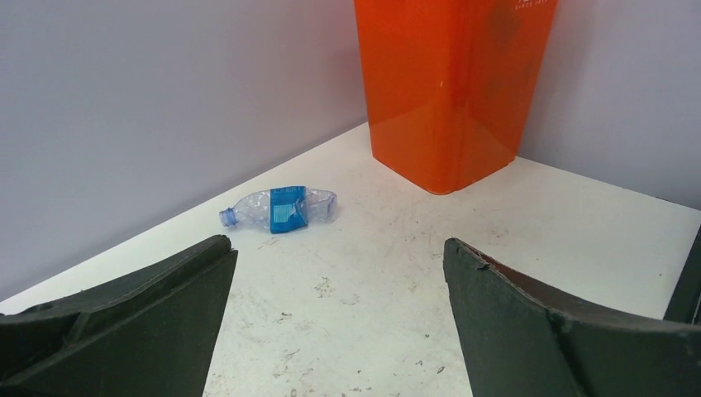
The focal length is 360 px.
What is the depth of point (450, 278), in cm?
14.0
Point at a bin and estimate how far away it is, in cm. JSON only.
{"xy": [451, 51], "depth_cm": 50.1}
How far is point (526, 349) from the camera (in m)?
0.079
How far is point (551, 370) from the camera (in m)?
0.069
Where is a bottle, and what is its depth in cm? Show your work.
Position in the image: (276, 210)
Opposite edges: (220, 219), (335, 202)
Size in pixels = sqrt((335 - 220)^2 + (219 - 202)^2) = 116 px
Real size ≈ 20.3 cm
Depth = focal length * real size / size in pixels = 360 * 20.3 / 116 = 63.0 cm
